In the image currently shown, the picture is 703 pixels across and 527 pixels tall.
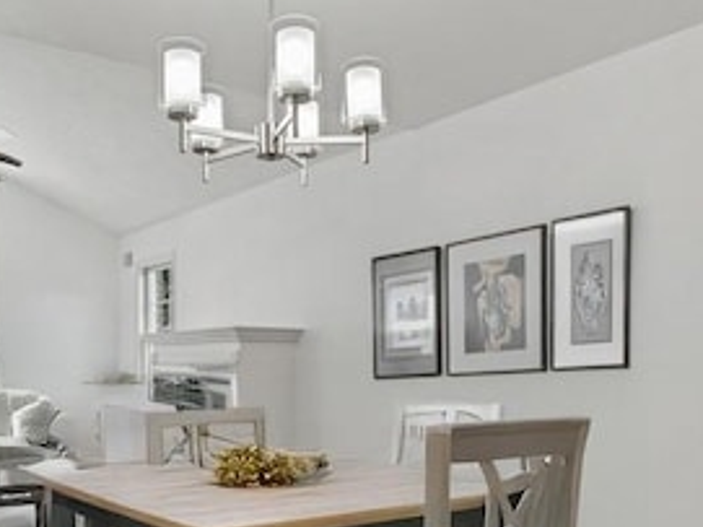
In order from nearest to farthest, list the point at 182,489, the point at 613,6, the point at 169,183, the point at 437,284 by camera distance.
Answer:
the point at 182,489 → the point at 613,6 → the point at 437,284 → the point at 169,183

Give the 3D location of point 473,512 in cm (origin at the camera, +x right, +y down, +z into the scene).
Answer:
(29, 60, 184)

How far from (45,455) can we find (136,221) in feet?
9.01

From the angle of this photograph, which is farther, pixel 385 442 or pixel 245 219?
pixel 245 219

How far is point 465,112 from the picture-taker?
4.17 m

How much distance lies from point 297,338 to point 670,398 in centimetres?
262

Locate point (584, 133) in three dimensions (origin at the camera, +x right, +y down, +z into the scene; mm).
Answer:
(991, -532, 3602)

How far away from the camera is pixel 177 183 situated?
6294mm

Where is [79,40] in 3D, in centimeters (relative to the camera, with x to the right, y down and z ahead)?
(-117, -94, 348)

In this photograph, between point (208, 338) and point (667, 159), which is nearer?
point (667, 159)

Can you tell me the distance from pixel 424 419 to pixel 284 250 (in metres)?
2.58

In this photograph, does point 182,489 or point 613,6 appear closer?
point 182,489

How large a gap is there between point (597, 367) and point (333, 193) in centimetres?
220

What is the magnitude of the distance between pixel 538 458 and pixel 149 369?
557cm

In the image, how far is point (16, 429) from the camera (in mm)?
6135

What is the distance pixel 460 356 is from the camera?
407 centimetres

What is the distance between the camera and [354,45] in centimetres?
351

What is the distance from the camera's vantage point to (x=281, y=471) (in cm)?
205

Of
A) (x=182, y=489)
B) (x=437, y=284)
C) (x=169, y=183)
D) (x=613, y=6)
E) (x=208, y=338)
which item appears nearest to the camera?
(x=182, y=489)

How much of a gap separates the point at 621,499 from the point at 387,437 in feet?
5.01

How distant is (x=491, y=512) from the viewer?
1.47m

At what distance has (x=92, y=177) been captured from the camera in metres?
6.74

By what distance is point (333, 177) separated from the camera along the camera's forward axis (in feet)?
16.7
